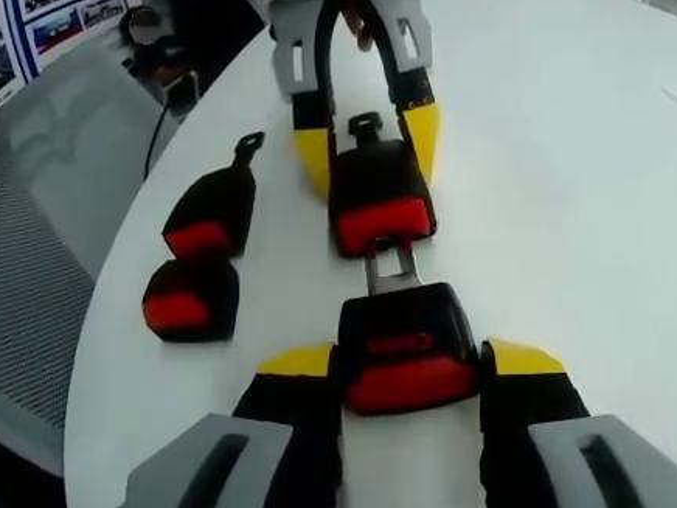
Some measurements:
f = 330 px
Q1. Let me know the depth of pixel column 426, row 480. A rough figure will do. Use a full sentence.
A1. The range from the camera to pixel column 426, row 480 is 10 centimeters.

Q2. What is the distance between pixel column 317, row 375 and pixel column 426, row 480, measured point to point? A rough figure will do. Use a full sentence.
A2. The distance of pixel column 317, row 375 from pixel column 426, row 480 is about 6 centimeters.

Q3. Which lies at a shorter distance from the camera: pixel column 662, row 128 or pixel column 317, row 375? Use a full sentence.
A3. Of pixel column 662, row 128 and pixel column 317, row 375, the shallower in depth is pixel column 317, row 375.

Q4. what is distance of pixel column 600, row 327 to the camera
A rough figure will do. Use a full sentence.
A4. The camera sees pixel column 600, row 327 at a depth of 11 centimeters.

Q5. How far away from the viewer does pixel column 423, row 188 sit? A rough figure will do. Use a full sentence.
A5. The estimated depth of pixel column 423, row 188 from the camera is 16 centimeters.

Q6. Compute the depth of pixel column 126, row 111 in camera coordinates. A rough figure will do. Use a full sentence.
A6. The depth of pixel column 126, row 111 is 33 centimeters.

Q7. Where along the depth axis is pixel column 458, row 275, counting from the camera? A rough figure will do. Use a full sentence.
A7. From the viewpoint of this photo, pixel column 458, row 275 is 15 centimeters away.

